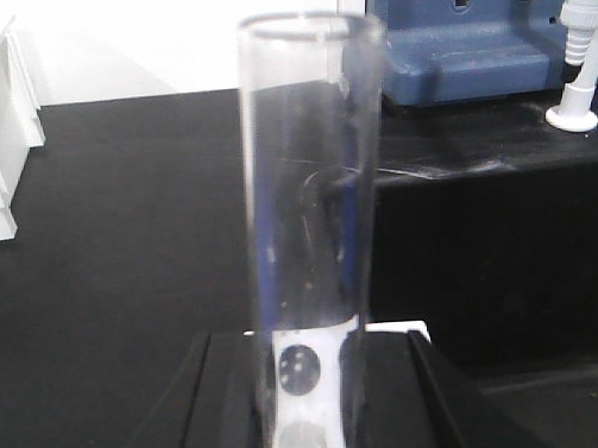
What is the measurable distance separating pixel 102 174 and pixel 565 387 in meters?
0.505

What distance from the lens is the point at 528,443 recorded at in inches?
2.99

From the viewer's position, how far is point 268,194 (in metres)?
0.087

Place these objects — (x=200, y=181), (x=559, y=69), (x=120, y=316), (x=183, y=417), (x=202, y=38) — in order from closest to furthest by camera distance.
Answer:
1. (x=183, y=417)
2. (x=120, y=316)
3. (x=200, y=181)
4. (x=559, y=69)
5. (x=202, y=38)

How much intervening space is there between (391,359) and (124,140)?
19.06 inches

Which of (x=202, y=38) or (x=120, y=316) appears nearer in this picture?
(x=120, y=316)

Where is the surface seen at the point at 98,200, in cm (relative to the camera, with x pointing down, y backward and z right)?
(-1.9, -46.4, -15.7)

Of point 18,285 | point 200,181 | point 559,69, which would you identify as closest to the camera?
point 18,285

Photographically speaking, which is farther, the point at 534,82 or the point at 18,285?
the point at 534,82

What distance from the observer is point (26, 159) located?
51.7cm

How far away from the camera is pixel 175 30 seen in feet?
1.915

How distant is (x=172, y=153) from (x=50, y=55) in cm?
17.8

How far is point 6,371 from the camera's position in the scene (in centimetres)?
33.3

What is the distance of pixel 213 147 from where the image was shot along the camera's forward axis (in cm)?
52.4

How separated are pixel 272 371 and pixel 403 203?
38.6 centimetres

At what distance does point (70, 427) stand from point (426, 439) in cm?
26.5

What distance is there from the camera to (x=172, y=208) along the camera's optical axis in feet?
1.483

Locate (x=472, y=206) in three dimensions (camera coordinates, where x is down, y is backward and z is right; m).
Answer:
(-0.015, -0.486, 0.144)

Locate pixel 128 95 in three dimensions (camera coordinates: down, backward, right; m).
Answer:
(-0.134, -0.615, -0.177)

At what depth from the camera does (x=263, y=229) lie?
9.0 centimetres

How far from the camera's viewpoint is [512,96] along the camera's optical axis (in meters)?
0.570

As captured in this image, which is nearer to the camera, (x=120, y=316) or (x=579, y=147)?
(x=120, y=316)

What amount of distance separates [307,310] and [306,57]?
0.039 m
